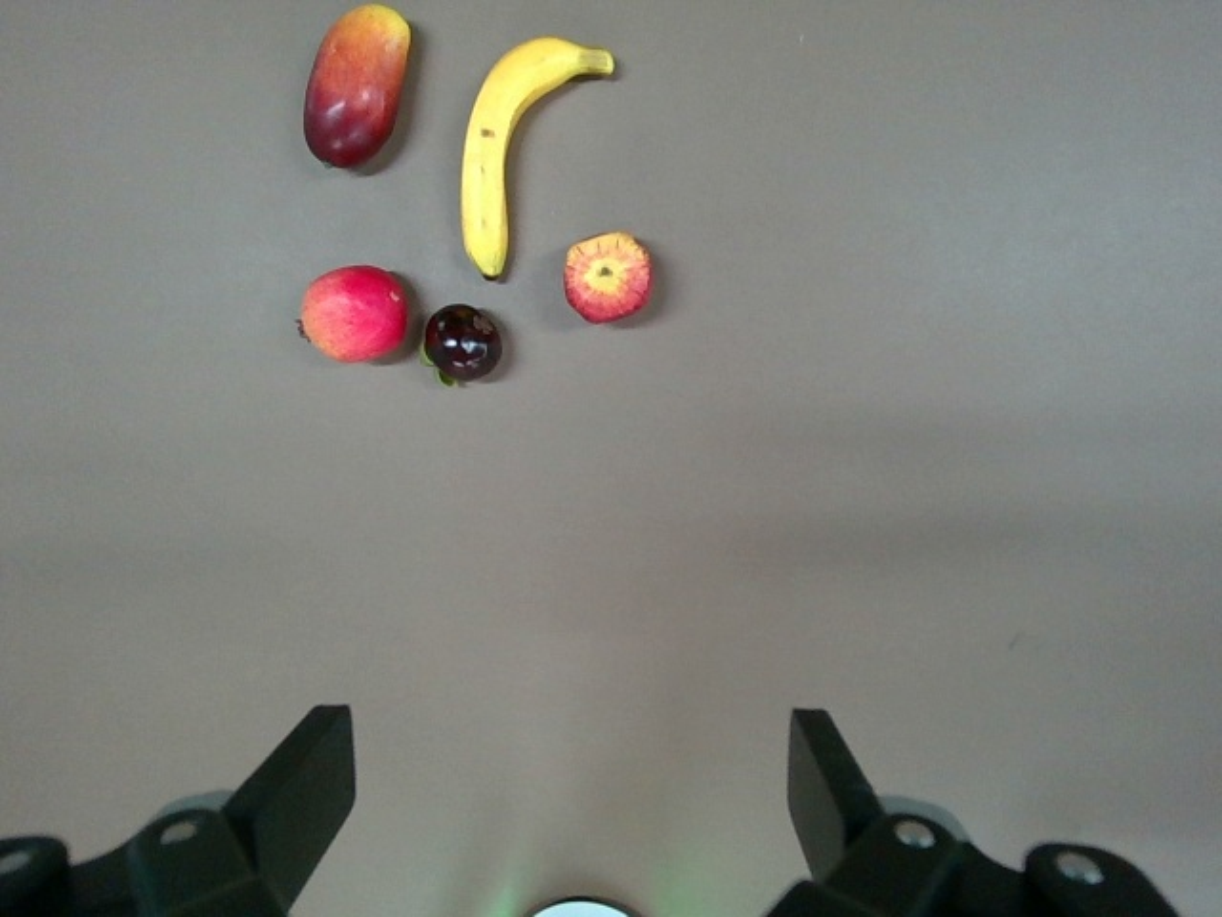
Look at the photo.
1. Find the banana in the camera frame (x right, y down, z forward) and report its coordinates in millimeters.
(-56, -299, 548)
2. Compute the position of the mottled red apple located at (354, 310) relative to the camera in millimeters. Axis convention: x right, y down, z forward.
(-198, -118, 556)
